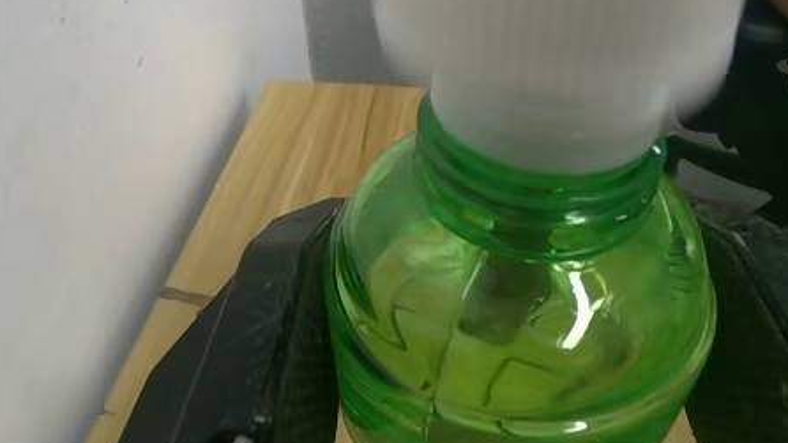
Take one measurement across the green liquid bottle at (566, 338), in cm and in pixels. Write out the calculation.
Physical size: about 3.8 cm
Endpoints: (326, 291), (701, 365)
Size in pixels = sqrt((701 - 326)^2 + (365 - 291)^2) = 382 px
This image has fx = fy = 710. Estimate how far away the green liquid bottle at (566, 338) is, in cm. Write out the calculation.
Depth = focal length * physical size / size in pixels = 710 * 3.8 / 382 = 7.1 cm
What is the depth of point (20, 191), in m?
0.29
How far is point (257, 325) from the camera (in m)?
0.07
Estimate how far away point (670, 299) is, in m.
0.07
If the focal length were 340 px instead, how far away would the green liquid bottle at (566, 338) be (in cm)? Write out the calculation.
Depth = focal length * physical size / size in pixels = 340 * 3.8 / 382 = 3.4 cm
